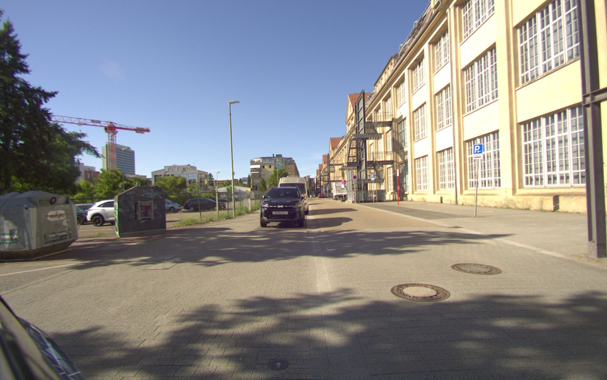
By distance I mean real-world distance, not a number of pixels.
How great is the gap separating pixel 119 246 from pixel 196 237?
7.44 feet

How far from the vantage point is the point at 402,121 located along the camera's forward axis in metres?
39.9

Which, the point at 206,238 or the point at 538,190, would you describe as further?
the point at 538,190

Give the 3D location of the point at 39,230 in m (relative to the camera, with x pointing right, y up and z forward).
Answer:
(-6.23, -0.97, 7.56)

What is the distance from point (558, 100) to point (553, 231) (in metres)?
8.95

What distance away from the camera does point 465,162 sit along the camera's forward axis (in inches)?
927

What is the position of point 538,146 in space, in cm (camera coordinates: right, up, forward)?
(1241, 214, 1633)

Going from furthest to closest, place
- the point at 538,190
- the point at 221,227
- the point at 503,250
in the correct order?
the point at 538,190
the point at 221,227
the point at 503,250

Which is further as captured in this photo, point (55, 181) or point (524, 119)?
point (55, 181)

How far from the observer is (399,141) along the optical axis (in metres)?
41.6

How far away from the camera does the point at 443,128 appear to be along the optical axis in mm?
27860

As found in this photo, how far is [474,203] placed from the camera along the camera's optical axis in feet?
71.1

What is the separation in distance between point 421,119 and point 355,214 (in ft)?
65.5

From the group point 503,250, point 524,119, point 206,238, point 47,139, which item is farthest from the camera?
point 47,139

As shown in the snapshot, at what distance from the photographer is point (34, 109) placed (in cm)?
3691

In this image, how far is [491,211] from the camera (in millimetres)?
16844

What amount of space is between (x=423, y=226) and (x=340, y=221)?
13.6ft

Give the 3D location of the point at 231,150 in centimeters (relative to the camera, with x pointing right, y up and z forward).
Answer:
(-404, 225, 1896)

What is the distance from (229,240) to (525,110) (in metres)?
17.0

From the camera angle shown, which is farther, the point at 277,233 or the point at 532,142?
the point at 532,142

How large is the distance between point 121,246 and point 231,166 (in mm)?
10276

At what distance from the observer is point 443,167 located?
2872 cm

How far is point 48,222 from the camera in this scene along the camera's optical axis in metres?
7.80
